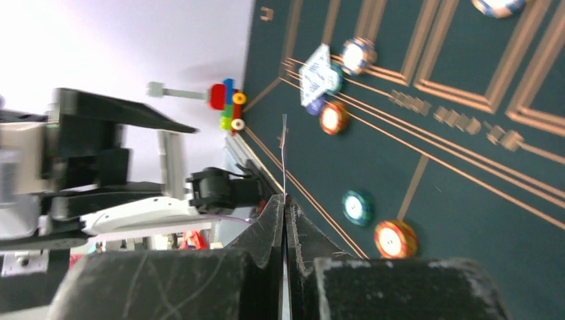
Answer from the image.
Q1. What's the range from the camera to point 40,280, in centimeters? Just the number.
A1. 100.3

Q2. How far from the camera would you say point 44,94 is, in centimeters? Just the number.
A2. 63.0

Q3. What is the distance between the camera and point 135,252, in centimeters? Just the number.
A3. 3.5

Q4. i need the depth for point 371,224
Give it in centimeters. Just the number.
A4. 35.1

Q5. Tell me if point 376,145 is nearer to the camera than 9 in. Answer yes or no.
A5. no

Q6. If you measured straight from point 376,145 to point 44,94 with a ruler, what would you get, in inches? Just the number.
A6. 28.2

